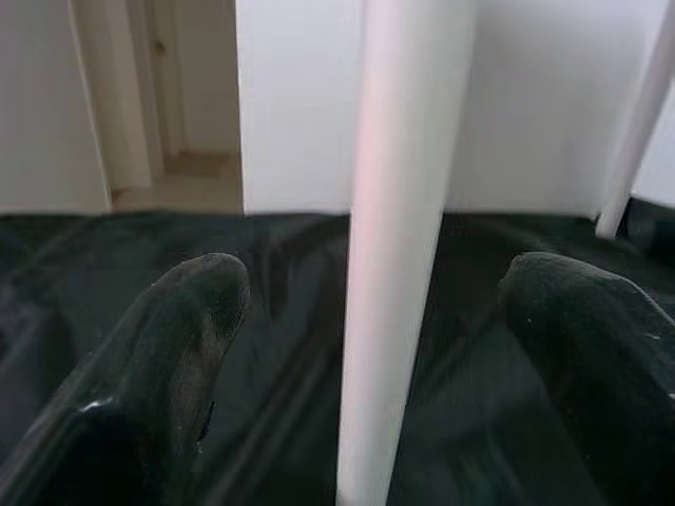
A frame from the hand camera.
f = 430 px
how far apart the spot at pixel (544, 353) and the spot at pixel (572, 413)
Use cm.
Approximately 1.3 cm

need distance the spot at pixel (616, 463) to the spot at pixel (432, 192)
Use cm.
Approximately 12.1 cm

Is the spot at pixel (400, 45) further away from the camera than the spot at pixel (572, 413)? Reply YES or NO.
YES

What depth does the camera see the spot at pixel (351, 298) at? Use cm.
Approximately 19.9 cm

